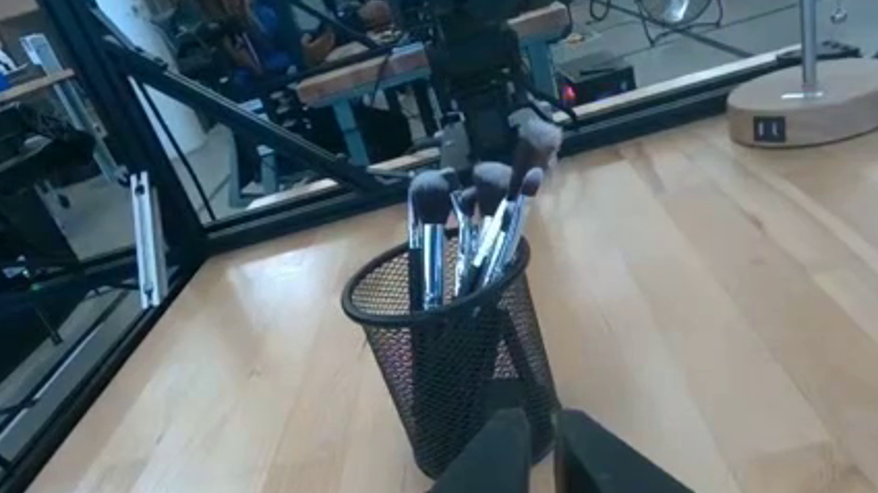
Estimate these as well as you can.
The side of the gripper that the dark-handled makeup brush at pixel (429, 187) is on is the left.
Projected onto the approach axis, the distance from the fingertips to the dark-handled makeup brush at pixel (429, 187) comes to 10 inches.
